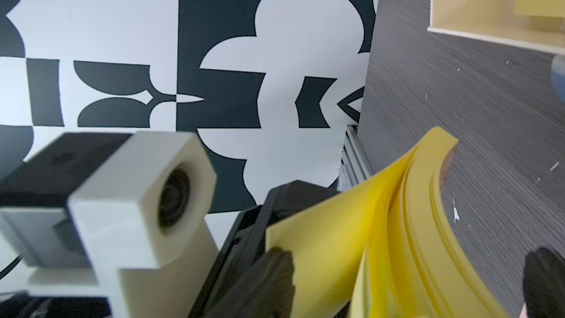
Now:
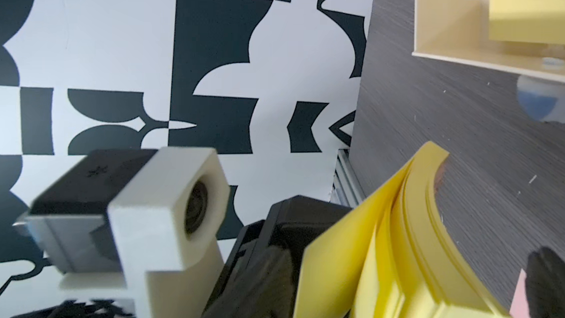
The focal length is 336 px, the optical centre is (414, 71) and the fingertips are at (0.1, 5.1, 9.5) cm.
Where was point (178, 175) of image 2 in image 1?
[149, 165]
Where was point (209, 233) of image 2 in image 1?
[192, 223]
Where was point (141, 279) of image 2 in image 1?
[113, 276]
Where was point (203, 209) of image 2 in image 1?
[184, 199]
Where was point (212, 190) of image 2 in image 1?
[194, 177]
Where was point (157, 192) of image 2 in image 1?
[123, 184]
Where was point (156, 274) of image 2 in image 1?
[130, 271]
